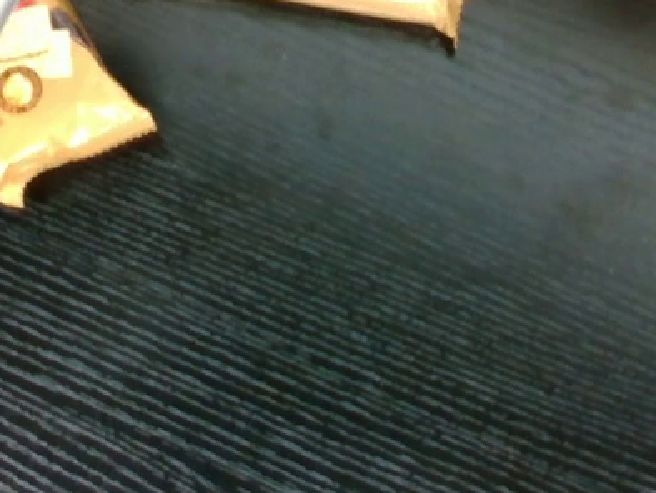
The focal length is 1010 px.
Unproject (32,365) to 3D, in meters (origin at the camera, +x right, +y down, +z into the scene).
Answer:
(-0.110, 0.044, 0.371)

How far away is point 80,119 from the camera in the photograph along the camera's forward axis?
1.229ft

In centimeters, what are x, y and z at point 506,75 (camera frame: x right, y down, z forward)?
(6.7, -6.3, 38.7)

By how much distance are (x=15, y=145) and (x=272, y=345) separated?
119 mm

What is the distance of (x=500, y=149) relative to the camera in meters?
0.38

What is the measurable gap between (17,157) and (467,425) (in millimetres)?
189

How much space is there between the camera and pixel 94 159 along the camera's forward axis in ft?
1.27

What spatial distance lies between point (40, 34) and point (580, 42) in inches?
7.87

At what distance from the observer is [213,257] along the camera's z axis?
14.83 inches

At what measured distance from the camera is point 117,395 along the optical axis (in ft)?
1.20

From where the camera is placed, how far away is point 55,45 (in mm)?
379

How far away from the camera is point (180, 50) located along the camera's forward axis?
397mm

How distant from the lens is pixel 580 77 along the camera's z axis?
385 mm

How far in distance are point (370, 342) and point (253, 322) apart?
44 millimetres

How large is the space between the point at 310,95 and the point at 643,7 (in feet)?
0.42

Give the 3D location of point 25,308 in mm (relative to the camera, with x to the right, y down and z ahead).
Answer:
(-113, 23, 377)

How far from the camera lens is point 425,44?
39.1 centimetres

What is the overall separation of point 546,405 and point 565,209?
0.237ft
